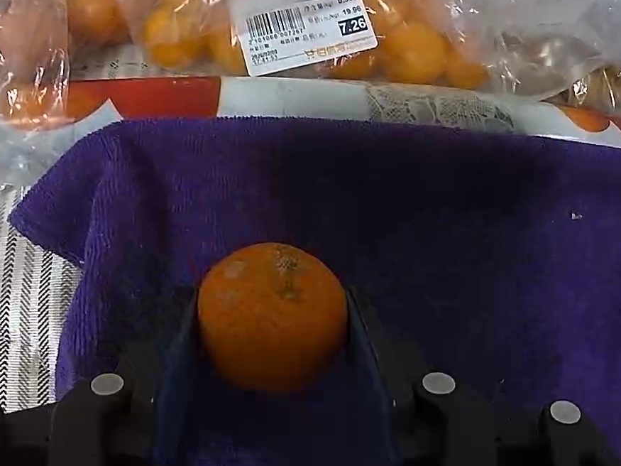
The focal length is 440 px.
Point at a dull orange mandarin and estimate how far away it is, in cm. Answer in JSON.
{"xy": [272, 307], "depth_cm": 10.1}
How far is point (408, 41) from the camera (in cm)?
17.9
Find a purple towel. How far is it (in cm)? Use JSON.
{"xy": [489, 246], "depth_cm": 15.7}
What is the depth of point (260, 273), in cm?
10.7
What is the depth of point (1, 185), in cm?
14.7
